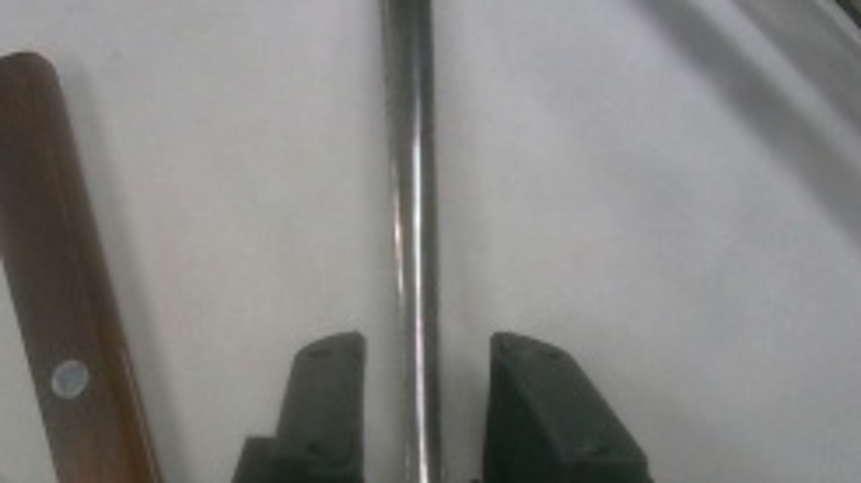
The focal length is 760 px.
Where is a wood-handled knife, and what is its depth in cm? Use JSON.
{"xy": [12, 89], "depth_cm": 13.1}
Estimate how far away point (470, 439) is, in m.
0.12
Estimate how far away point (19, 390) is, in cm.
12.9
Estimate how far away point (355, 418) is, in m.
0.08
